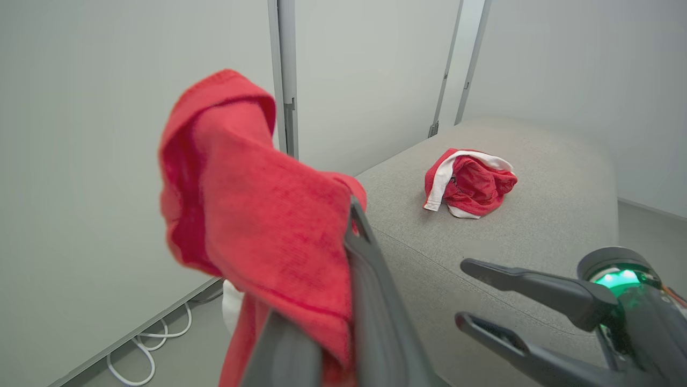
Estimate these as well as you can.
Input: What's the minimum gripper opening that fits around the garment at (470, 178)?
a: 44.9 centimetres b: 23.7 centimetres c: 12.5 centimetres
Output: c
